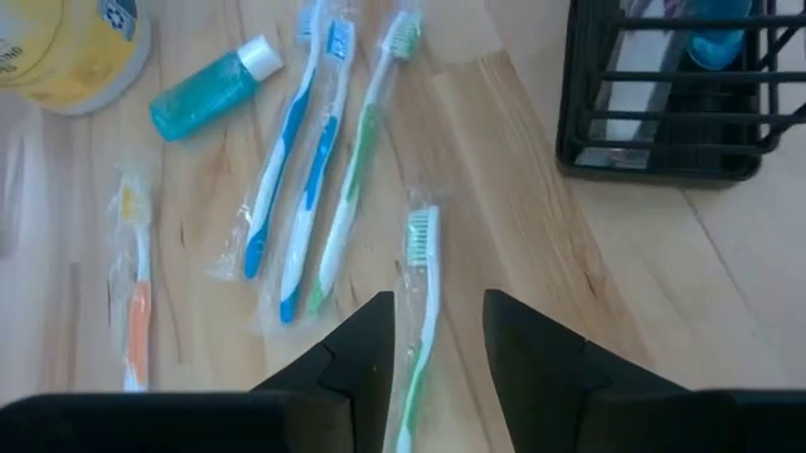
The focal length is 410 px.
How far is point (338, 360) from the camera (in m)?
0.07
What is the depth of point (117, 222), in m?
0.27
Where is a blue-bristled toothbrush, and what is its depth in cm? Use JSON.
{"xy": [311, 20], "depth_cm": 26.3}
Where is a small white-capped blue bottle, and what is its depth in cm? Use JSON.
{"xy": [222, 86], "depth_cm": 25.6}
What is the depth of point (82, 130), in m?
0.30
